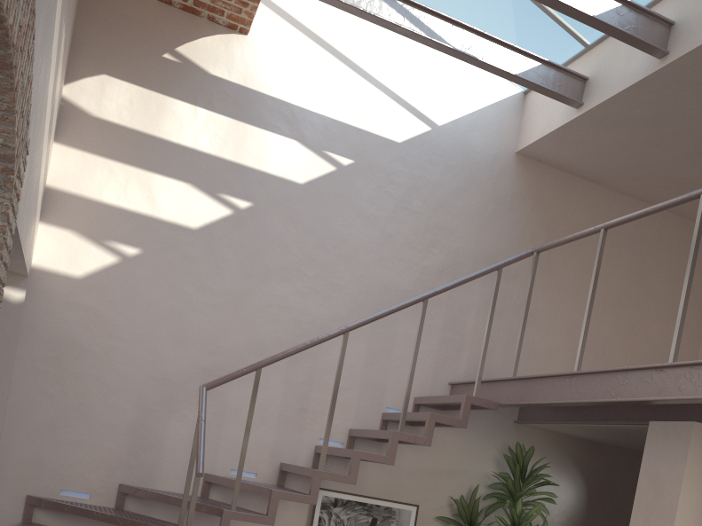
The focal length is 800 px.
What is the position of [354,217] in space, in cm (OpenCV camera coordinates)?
(3, -34, 671)

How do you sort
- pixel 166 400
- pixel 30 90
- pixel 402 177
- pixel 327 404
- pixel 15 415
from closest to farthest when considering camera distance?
pixel 30 90 < pixel 15 415 < pixel 166 400 < pixel 327 404 < pixel 402 177

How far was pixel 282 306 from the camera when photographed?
6.38m

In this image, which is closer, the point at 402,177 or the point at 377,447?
the point at 377,447

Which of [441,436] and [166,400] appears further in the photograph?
[441,436]

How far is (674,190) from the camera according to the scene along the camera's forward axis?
732 centimetres

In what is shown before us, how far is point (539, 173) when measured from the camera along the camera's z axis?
7.36m

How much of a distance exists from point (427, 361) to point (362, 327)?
63 cm

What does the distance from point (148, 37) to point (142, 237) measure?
138 centimetres

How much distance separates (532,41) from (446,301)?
2.04m

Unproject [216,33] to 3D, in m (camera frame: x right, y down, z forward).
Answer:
(-0.97, -1.59, 6.58)

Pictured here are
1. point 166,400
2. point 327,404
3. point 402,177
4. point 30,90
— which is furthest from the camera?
point 402,177

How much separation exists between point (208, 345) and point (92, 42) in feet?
7.15

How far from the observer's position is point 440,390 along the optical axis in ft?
22.0

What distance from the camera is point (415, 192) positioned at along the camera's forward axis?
693 cm

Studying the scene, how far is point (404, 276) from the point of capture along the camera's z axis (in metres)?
6.77

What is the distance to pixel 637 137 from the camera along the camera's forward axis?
259 inches

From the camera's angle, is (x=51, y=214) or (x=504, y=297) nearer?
(x=51, y=214)

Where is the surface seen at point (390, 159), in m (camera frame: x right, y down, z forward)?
(0.32, -0.79, 6.90)

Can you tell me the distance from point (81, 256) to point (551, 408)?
3.75 metres

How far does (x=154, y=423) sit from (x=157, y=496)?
621mm

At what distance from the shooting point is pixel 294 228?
21.4 ft

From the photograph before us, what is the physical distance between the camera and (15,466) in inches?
218
